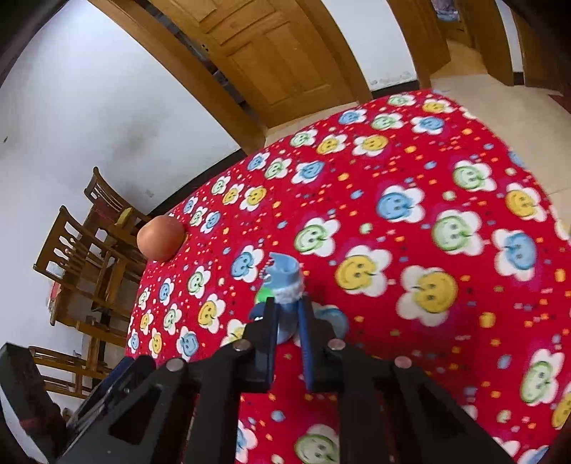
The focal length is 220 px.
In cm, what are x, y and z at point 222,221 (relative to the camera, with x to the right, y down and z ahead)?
(-8.0, -3.3, 26.4)

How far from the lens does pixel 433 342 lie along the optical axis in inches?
3.73

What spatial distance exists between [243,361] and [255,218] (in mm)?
176

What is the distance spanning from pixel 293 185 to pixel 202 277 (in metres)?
0.142

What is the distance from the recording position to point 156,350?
21.7cm

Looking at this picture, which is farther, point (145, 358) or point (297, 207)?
point (297, 207)

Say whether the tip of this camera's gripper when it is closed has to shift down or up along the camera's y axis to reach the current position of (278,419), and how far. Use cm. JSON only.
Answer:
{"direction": "down", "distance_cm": 7.9}

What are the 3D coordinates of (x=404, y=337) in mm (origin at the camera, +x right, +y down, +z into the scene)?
(68, 52, 106)

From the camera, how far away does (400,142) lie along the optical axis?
176mm

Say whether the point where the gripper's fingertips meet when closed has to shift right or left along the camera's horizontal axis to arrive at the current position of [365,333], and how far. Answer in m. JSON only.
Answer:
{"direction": "right", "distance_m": 0.047}

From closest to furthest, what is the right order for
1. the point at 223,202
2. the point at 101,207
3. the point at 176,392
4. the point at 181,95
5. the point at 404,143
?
the point at 176,392, the point at 404,143, the point at 223,202, the point at 181,95, the point at 101,207

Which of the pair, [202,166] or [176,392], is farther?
[202,166]

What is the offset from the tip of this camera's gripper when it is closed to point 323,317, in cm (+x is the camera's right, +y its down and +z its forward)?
(2.4, 1.0, 1.0)

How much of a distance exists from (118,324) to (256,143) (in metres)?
1.935

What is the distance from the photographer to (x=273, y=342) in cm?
8.5

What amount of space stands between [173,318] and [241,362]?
0.644 feet

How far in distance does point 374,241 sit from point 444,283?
0.059m

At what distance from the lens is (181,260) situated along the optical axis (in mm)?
277

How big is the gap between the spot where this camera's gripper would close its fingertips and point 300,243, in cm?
6.6

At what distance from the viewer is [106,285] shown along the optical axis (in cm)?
102.6

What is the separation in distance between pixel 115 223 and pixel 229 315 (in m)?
1.838

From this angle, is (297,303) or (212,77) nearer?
(297,303)

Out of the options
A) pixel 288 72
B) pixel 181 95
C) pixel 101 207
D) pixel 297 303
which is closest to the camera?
pixel 297 303

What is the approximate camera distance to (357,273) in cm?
14.2

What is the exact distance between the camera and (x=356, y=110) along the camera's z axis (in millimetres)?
240

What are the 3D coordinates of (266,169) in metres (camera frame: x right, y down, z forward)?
(-0.025, -0.101, 0.268)

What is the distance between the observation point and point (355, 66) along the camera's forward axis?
894 mm
